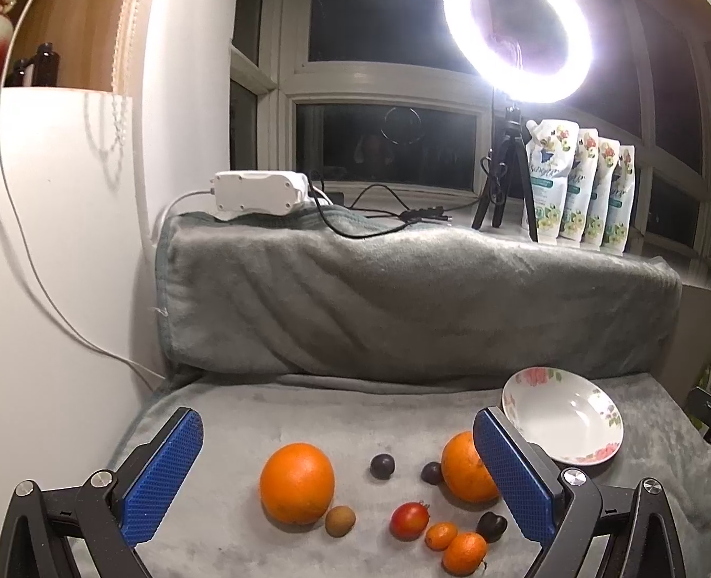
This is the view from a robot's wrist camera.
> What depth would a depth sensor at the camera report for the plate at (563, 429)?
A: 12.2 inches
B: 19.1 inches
A
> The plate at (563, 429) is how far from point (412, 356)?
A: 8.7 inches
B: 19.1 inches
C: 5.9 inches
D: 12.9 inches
A
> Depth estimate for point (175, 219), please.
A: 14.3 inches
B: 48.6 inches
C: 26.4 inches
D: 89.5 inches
A
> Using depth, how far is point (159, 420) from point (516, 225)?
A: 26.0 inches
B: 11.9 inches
A
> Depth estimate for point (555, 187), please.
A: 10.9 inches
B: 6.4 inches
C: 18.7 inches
C
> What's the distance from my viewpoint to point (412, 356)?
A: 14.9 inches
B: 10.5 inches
A
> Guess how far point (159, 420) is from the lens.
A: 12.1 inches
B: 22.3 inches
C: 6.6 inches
A
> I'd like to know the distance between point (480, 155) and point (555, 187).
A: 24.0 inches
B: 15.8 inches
A
